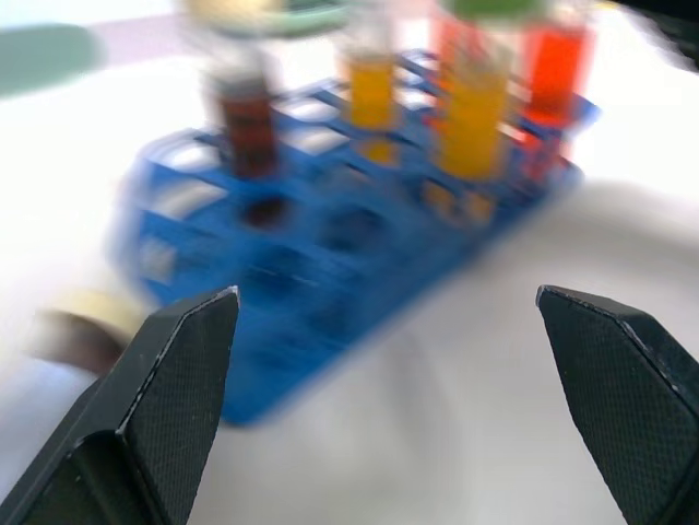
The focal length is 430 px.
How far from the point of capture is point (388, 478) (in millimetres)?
134

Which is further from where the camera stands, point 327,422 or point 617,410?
point 327,422

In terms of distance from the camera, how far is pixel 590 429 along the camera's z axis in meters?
0.083

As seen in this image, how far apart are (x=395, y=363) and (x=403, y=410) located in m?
0.020

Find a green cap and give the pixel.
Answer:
(494, 7)

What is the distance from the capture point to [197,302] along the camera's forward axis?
3.27 inches

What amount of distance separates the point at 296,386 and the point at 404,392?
3.9cm

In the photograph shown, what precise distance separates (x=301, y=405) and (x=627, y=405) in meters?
0.108

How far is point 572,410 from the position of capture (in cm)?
9.0

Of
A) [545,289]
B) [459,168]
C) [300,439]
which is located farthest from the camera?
[459,168]

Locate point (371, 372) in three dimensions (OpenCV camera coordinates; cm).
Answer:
(0.9, 4.1, 16.4)

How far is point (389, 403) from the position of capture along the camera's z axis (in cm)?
15.4

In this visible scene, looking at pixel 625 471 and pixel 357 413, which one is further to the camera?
pixel 357 413

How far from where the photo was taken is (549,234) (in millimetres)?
221

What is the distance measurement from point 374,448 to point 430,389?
3.0cm

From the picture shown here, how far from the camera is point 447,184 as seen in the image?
0.189 meters

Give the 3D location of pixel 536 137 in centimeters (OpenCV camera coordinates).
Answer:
(9.5, -6.4, 21.6)

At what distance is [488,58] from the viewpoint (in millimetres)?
156
